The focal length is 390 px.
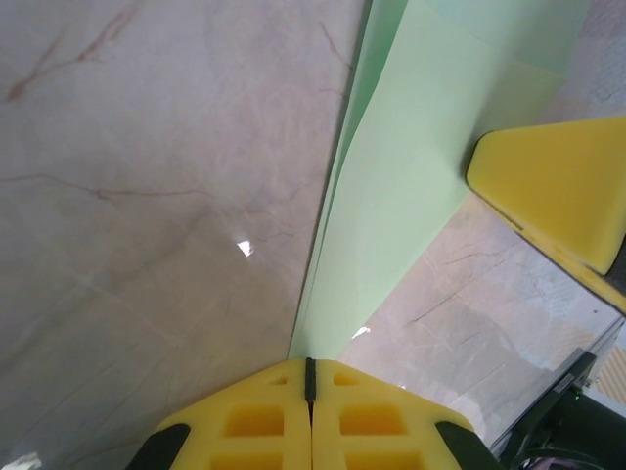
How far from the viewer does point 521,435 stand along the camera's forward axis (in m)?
0.32

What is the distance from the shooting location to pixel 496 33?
0.09m

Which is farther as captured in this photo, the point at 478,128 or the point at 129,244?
the point at 478,128

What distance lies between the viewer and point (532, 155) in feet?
0.30

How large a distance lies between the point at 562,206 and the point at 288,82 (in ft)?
0.22

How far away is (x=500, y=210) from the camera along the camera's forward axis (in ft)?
0.34

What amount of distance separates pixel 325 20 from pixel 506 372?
0.768ft

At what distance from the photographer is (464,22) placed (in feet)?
0.28

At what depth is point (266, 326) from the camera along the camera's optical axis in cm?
8.0

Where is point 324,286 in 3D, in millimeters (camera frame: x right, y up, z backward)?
(4, -11, -87)

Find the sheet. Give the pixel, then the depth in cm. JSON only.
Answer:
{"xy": [411, 196], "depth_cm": 9.6}

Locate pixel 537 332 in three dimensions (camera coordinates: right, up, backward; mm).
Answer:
(147, -61, -242)

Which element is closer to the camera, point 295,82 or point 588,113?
point 295,82

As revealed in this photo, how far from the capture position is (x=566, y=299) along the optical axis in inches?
10.33

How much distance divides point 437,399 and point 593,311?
0.935ft

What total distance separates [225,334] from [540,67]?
0.12 metres

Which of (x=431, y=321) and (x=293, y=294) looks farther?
(x=431, y=321)

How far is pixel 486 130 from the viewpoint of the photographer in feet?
0.35
